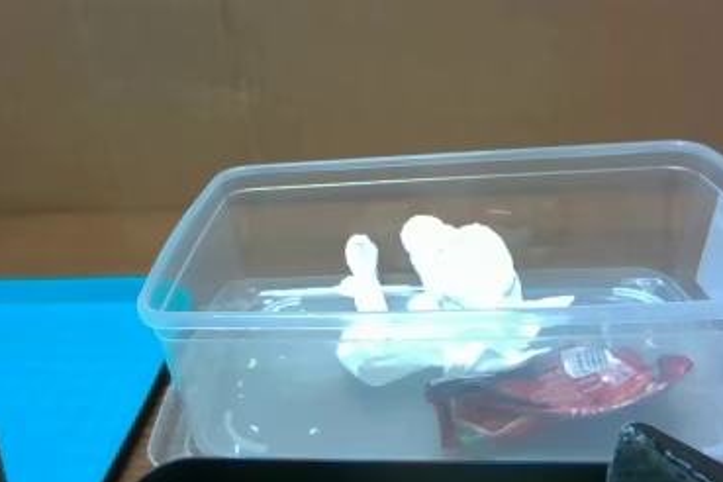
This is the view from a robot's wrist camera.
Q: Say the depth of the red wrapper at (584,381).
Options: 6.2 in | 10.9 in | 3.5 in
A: 10.9 in
